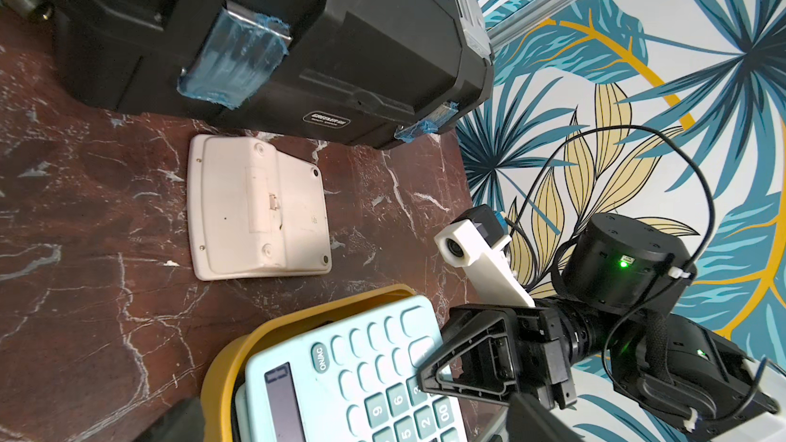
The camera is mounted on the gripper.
**Which side should the black toolbox at 385,62 be moved toward, right or left in this photo, to come in line with the gripper?**
Left

**Assuming the black toolbox at 385,62 stays put, should the pale blue calculator be carried down or up in the picture to reach it?**
Up

